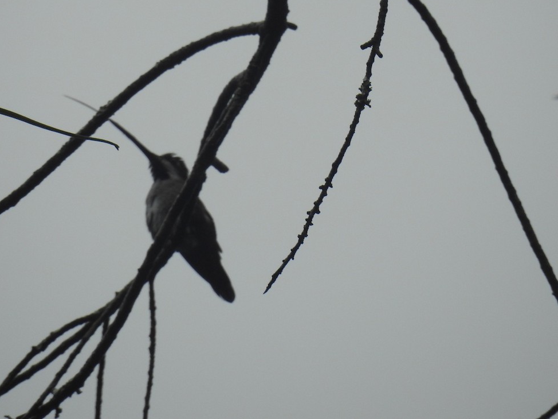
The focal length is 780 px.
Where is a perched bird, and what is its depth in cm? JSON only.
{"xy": [195, 227], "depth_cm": 40.0}
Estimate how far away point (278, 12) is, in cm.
17.8
